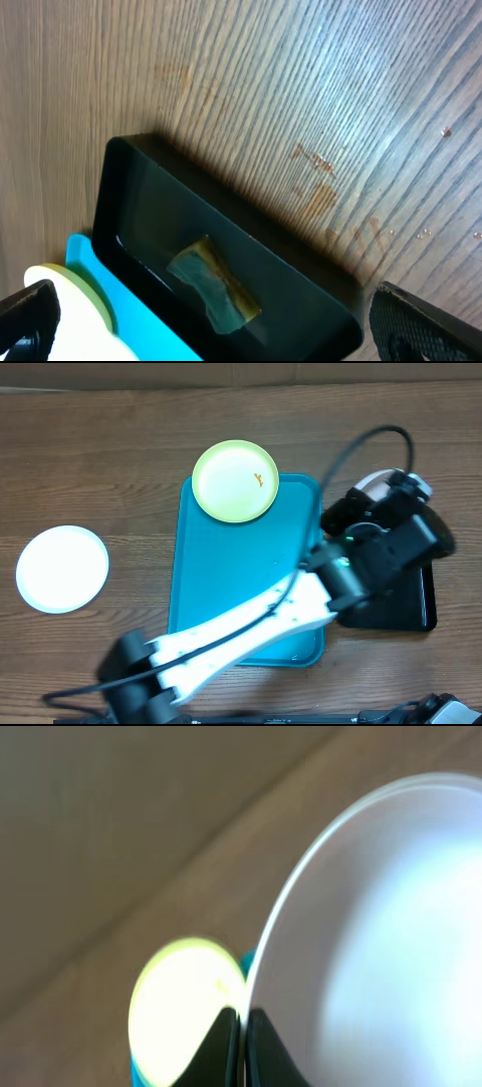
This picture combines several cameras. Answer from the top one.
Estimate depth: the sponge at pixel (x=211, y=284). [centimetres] 32.0cm
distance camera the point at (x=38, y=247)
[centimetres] 57.3cm
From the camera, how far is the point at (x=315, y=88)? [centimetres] 23.3cm
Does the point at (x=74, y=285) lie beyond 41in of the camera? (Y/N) N
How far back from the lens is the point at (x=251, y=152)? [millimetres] 276mm
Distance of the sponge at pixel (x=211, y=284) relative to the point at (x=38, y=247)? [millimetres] 429mm
